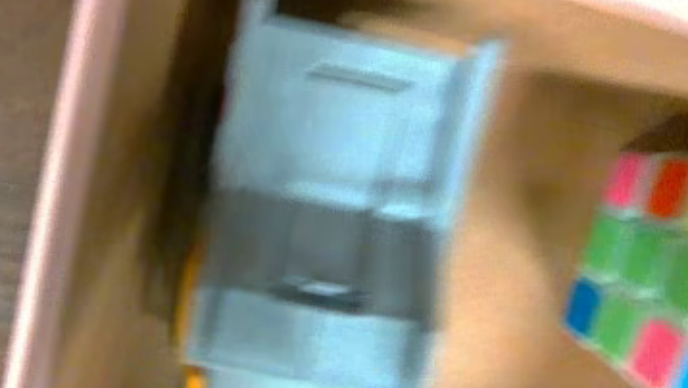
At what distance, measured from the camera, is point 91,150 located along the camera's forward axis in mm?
84

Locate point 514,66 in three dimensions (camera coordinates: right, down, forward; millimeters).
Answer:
(48, -36, 183)

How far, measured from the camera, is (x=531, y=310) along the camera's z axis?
0.198 m

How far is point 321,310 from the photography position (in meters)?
0.114

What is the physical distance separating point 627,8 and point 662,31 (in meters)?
0.012

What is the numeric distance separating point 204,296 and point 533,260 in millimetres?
118

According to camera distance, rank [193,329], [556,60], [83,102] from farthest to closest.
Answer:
[556,60]
[193,329]
[83,102]

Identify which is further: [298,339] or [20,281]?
[20,281]

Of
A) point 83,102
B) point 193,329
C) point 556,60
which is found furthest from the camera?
point 556,60

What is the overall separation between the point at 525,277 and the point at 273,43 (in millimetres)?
119

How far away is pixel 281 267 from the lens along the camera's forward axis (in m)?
0.114

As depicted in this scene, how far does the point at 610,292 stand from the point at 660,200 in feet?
0.093

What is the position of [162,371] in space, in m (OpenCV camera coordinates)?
(-0.057, 0.056, 0.189)

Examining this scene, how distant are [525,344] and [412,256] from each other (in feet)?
0.322

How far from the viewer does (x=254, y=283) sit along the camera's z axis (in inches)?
4.44

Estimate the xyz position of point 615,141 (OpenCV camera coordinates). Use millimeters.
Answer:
(80, -15, 191)

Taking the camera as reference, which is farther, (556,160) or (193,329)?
(556,160)

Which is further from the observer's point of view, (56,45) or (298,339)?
(56,45)

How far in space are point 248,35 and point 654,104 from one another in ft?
0.434

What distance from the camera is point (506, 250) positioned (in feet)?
0.634

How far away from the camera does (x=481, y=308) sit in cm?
19.6

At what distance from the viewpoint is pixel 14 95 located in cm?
17.3

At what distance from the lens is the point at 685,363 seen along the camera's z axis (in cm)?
14.2
